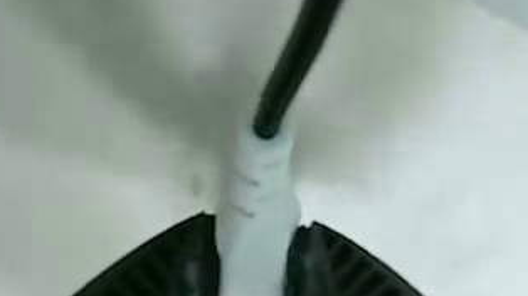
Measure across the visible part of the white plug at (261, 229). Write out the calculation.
Actual size ≈ 1.2 cm
Edge pixels: (218, 226), (293, 232)
Apparent size = sqrt((293 - 218)^2 + (232 - 226)^2) = 75 px
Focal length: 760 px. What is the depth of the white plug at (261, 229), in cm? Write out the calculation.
Distance = focal length * actual size / apparent size = 760 * 1.2 / 75 = 12.2 cm
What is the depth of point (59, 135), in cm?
12.7
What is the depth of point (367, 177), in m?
0.12
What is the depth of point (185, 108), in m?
0.12
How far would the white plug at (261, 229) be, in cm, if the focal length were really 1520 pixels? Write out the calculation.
Distance = focal length * actual size / apparent size = 1520 * 1.2 / 75 = 24.3 cm
